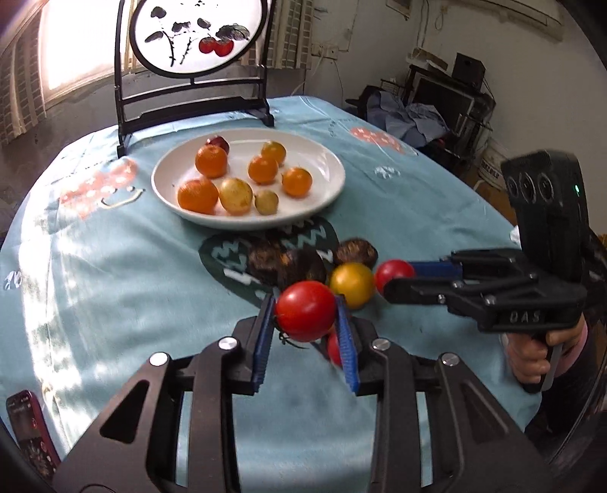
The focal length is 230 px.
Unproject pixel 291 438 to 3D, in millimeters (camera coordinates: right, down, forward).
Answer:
(-8, 131, 113)

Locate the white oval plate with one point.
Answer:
(326, 189)

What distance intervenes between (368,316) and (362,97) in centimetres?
134.4

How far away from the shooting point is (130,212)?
0.231 m

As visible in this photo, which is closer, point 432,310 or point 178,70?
point 432,310

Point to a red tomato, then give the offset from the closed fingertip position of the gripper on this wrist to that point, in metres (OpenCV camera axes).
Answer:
(305,310), offset (0.001, -0.003, -0.028)

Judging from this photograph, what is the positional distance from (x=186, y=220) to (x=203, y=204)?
3.7 centimetres

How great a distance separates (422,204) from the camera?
0.328m

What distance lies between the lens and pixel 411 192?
342mm

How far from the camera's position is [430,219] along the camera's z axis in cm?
30.7

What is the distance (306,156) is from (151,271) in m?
0.284

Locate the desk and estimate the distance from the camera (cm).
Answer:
(113, 273), 17.2 cm

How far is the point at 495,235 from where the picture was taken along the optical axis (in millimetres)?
311

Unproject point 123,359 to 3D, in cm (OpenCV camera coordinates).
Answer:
(-14.2, 9.3, 12.4)

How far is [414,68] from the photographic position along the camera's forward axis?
1138 millimetres

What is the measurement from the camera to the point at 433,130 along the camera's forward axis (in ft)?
3.148

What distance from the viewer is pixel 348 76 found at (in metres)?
1.177

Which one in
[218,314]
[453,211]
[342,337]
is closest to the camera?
[342,337]

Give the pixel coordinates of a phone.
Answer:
[28, 432]

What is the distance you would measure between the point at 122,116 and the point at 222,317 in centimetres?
47.9

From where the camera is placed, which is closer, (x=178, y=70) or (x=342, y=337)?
(x=342, y=337)
